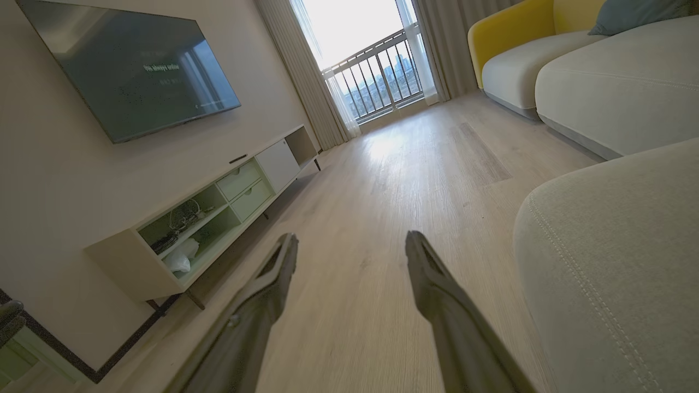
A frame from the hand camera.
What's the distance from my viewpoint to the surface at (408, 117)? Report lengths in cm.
338.4 cm
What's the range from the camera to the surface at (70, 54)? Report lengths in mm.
1252 mm
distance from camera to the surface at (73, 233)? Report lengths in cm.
116.8 cm
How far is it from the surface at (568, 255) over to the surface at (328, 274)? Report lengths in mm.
909 mm
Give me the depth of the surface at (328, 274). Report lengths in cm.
112.0 cm
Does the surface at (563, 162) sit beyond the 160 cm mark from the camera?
no
